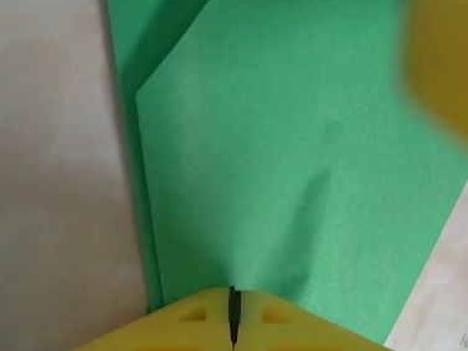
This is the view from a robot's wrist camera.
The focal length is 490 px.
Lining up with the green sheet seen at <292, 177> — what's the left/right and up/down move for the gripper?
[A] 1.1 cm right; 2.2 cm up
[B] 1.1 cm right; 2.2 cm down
[A] 1.1 cm right; 2.2 cm up
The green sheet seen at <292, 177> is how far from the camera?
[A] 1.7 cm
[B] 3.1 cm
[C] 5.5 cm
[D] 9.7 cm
[D] 9.7 cm
